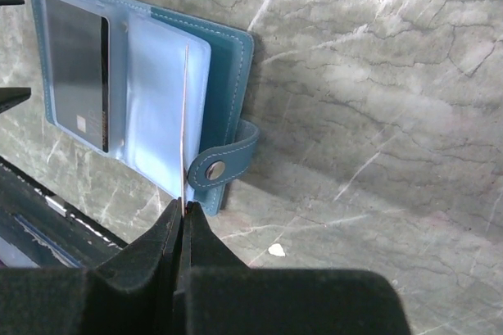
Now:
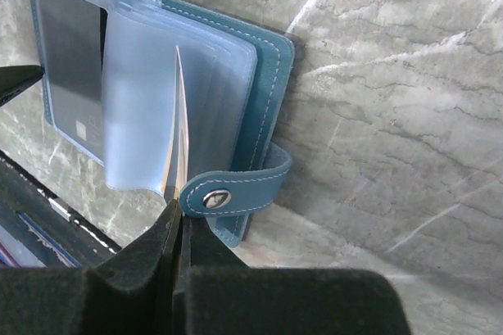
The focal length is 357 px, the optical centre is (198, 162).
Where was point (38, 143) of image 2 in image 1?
[37, 144]
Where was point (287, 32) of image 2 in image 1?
[248, 30]
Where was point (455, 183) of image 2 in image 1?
[374, 136]
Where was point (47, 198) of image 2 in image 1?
[44, 196]
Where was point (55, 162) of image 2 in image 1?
[53, 160]
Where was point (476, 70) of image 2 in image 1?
[377, 50]
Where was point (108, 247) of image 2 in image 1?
[102, 236]
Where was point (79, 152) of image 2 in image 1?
[78, 147]
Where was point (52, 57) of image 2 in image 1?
[57, 60]
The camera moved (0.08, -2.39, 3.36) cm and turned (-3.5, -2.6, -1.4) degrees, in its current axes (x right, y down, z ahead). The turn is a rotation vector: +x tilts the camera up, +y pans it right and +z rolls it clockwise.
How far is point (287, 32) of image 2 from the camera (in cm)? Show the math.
Same point in image 1: (248, 30)
Lens distortion: small
Without the rotation = (248, 30) rotated by (3.5, 2.6, 1.4) degrees = (270, 5)
Parallax in y = 5 - 32 = -27 px
Pixels from centre = 5 - 162 = -157 px
Depth = (focal length * move down - pixels from centre * move ahead) / parallax = (357 * (-2.39) - (-157) * 3.36) / (-27) = (-853.23 - (-527.52)) / (-27) = -325.71 / (-27) = 12.1 cm
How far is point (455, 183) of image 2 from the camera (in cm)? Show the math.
Same point in image 1: (374, 136)
Lens distortion: small
Without the rotation = (374, 136) rotated by (3.5, 2.6, 1.4) degrees = (397, 118)
Parallax in y = 118 - 183 = -65 px
Pixels from centre = 118 - 162 = -44 px
Depth = (focal length * move down - pixels from centre * move ahead) / parallax = (357 * (-2.39) - (-44) * 3.36) / (-65) = (-853.23 - (-147.84)) / (-65) = -705.39 / (-65) = 10.9 cm
